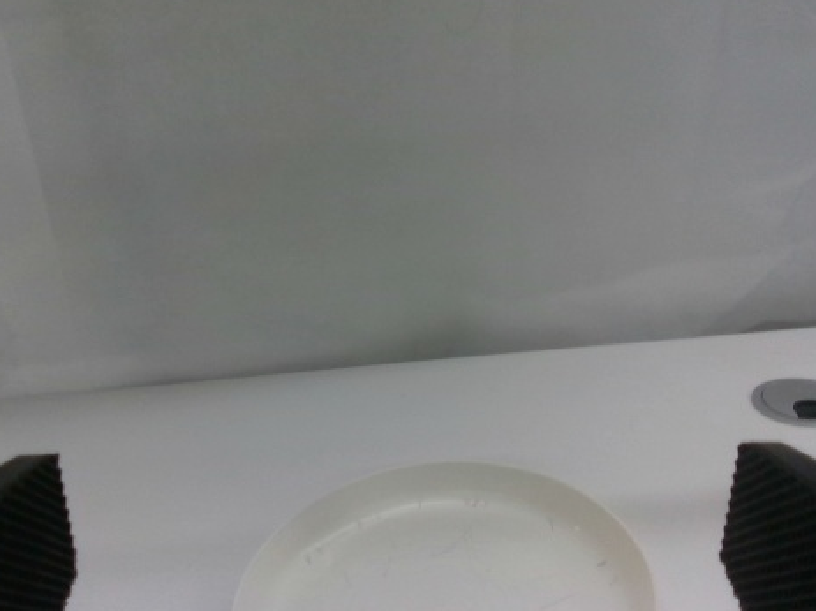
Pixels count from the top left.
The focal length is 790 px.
the cream-white bowl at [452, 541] depth value: 40.0 centimeters
side shift to align with the cream-white bowl: 3.5 centimeters to the right
up/down move to align with the cream-white bowl (tool frame): 18.1 centimeters down
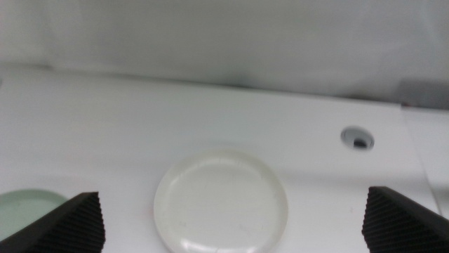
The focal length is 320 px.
the mint green bowl at [29, 204] depth value: 43.5 centimeters
side shift to align with the mint green bowl at [29, 204]: 27.3 centimeters to the left
